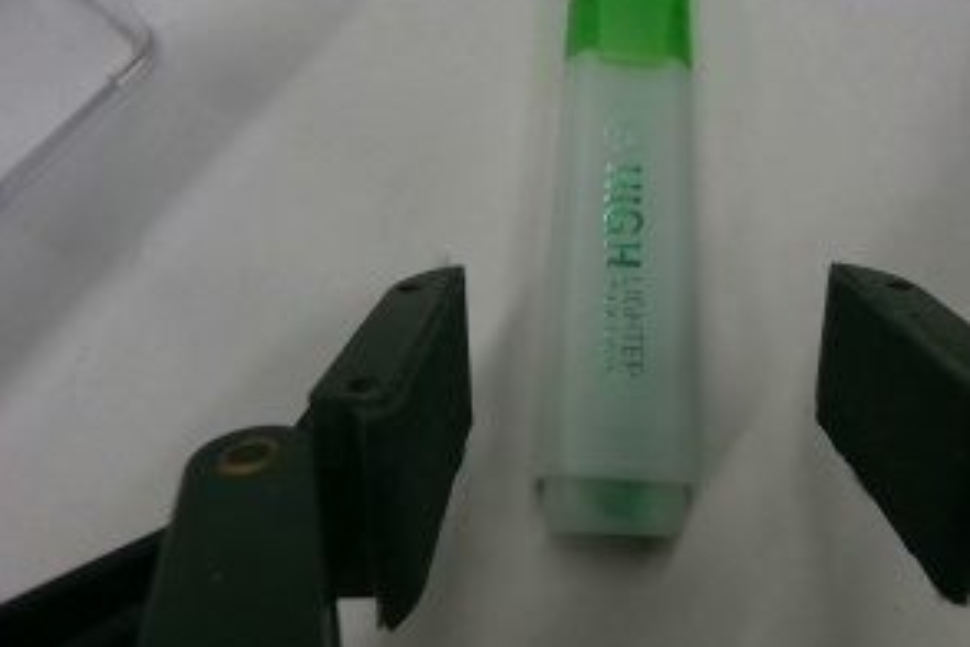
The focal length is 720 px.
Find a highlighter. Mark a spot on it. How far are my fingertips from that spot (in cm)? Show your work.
Where the fingertips would meet: at (651, 315), depth ≈ 11.4 cm
Highlighter: at (618, 219), depth ≈ 11.7 cm
Ahead = object depth - fingertip depth = 11.7 - 11.4 = 0.3 cm
Right of the fingertips ≈ -0.5 cm
Down from the fingertips ≈ -1.5 cm
Distance = sqrt(ahead^2 + right^2 + down^2) = sqrt(0.3^2 + (-0.5)^2 + (-1.5)^2) = 1.6 cm
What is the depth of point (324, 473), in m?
0.065
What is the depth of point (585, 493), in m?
0.103
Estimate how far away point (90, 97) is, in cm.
13.0
